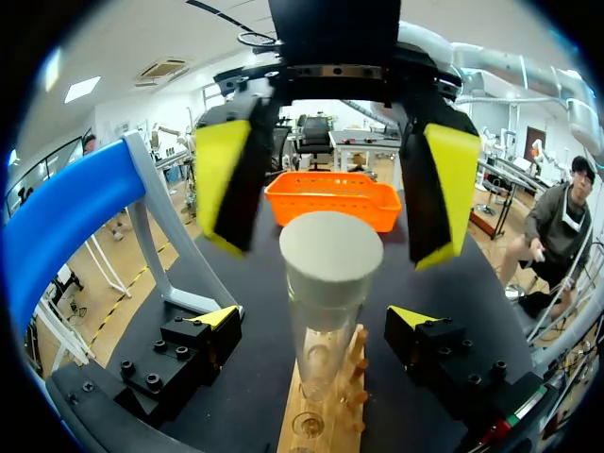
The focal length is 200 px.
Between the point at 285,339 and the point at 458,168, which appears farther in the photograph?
the point at 285,339

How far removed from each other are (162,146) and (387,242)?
3.690 metres

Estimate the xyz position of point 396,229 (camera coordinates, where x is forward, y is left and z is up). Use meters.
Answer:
(0.434, -0.196, 0.015)

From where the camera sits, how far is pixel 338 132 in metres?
2.325

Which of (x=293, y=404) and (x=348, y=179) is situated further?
(x=348, y=179)

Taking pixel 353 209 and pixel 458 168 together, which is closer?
pixel 458 168

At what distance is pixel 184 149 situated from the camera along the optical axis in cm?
269.8

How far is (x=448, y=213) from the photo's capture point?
6.6 cm

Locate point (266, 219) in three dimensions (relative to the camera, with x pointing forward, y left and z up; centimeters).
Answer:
(49.3, 11.3, 4.2)

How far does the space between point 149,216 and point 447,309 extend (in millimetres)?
3545

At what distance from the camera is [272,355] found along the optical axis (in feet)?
0.705

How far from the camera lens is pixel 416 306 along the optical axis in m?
0.262

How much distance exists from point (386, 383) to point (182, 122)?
6.300m

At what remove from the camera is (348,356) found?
7.70 inches

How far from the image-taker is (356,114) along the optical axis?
4248 mm

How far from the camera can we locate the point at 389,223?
1.328 ft

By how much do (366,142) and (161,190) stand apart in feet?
5.753
